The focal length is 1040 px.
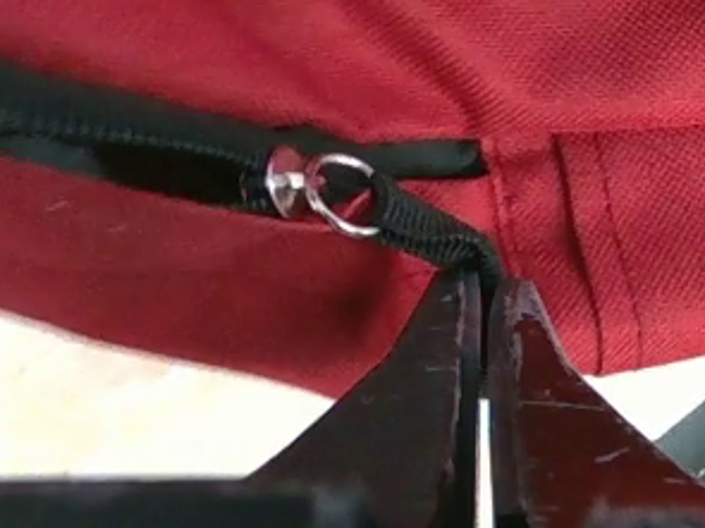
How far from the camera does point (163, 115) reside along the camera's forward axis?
15.5 cm

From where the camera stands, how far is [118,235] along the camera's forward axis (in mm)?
162

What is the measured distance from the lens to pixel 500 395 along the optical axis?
0.330 ft

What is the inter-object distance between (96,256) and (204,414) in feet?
0.113

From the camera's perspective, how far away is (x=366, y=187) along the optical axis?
0.531 ft

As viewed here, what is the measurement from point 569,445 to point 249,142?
0.087m

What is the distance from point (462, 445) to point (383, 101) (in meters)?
0.085

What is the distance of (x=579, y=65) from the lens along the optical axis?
0.524 ft

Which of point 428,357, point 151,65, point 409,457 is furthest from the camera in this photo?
point 151,65

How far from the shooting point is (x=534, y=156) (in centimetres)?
16.9

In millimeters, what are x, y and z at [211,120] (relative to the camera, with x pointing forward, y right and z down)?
(157, -21, -22)

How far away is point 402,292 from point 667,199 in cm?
4.7

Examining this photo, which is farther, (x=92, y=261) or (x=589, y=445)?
(x=92, y=261)

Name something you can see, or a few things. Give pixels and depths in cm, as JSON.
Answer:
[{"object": "black zipper pull strap", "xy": [421, 225], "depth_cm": 16.2}]

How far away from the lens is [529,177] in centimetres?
16.9

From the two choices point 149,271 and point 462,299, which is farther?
point 149,271

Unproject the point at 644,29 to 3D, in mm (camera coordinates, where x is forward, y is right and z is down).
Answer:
(159, 47, -38)

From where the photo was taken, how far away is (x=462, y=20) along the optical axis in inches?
6.11
